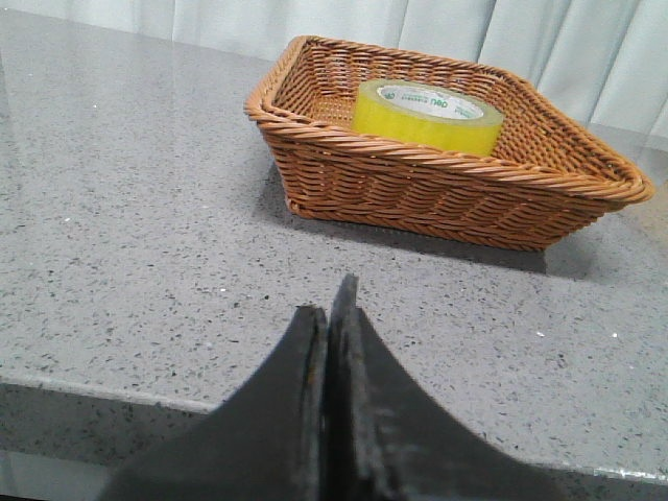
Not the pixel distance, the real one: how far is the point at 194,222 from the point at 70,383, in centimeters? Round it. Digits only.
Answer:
13
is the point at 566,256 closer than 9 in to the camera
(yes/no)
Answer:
No.
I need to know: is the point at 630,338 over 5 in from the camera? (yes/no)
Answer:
Yes.
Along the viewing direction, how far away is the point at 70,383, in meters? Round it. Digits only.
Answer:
0.18
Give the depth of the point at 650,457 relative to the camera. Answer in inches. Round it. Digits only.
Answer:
8
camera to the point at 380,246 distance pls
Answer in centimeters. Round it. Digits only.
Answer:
31
